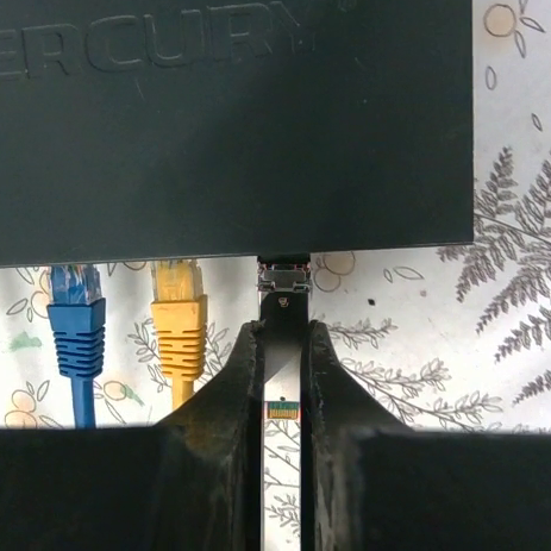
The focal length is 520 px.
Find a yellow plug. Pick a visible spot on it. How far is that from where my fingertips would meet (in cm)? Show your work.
Where the fingertips would meet: pixel (284, 334), depth ≈ 14.9 cm
Yellow plug: pixel (179, 295), depth ≈ 14.3 cm
Forward = object depth − fingertip depth = 14.3 − 14.9 = -0.6 cm
Right of the fingertips ≈ -2.9 cm
Down from the fingertips ≈ -1.1 cm
Total distance = √(forward² + right² + down²) = √((-0.6)² + (-2.9)² + (-1.1)²) = 3.2 cm
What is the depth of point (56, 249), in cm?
12.7
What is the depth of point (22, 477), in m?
0.033
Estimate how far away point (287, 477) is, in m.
0.110
